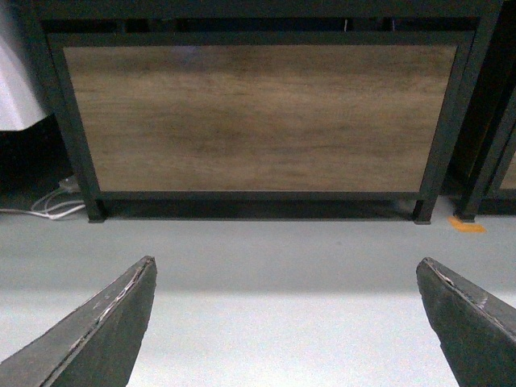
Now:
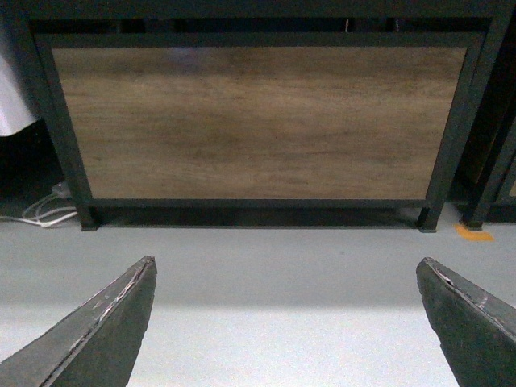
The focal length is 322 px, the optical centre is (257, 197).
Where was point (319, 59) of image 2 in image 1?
[320, 59]
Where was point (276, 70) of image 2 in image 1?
[277, 70]
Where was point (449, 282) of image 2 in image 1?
on the gripper
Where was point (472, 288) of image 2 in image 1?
on the gripper
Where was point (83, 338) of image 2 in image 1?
on the gripper
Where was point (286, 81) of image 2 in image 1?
[286, 81]
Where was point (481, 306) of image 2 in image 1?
on the gripper
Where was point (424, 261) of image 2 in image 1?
on the gripper
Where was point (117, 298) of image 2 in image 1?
on the gripper
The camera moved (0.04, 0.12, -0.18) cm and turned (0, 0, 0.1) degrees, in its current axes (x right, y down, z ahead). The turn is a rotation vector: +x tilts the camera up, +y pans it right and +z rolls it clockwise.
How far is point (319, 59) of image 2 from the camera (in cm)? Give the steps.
Same point in image 1: (320, 59)
Lens distortion: small
With the camera's turn undone = (320, 59) rotated by (0, 0, -0.1) degrees = (320, 59)
Disparity in x = 320 - 319 = 1 px, too small to triangulate
Depth ≈ 72.8 cm
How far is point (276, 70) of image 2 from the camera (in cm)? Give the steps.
Same point in image 1: (277, 70)
Lens distortion: small
With the camera's turn undone = (277, 70) rotated by (0, 0, -0.1) degrees = (277, 70)
Disparity in x = 277 - 276 = 1 px, too small to triangulate
Depth ≈ 74.2 cm
